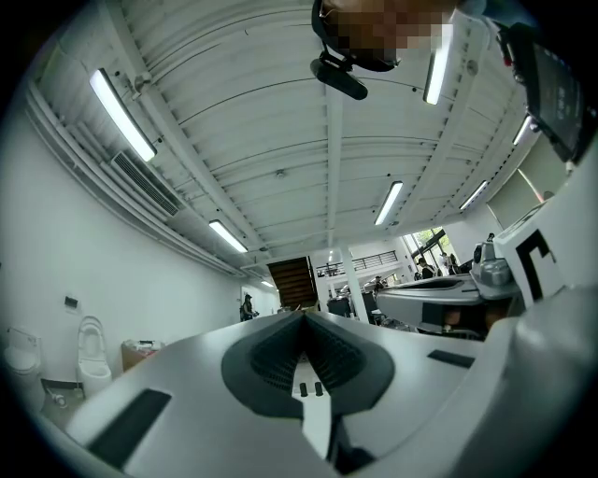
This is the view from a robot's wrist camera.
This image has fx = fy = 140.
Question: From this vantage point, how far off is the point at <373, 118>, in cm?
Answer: 129.9cm

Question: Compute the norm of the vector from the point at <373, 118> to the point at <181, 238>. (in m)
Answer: 3.612m

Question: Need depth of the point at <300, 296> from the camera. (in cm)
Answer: 491.2cm

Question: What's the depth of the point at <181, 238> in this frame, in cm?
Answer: 222.0cm

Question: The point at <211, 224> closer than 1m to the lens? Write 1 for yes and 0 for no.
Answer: 0

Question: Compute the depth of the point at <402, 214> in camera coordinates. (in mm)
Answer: 3138mm

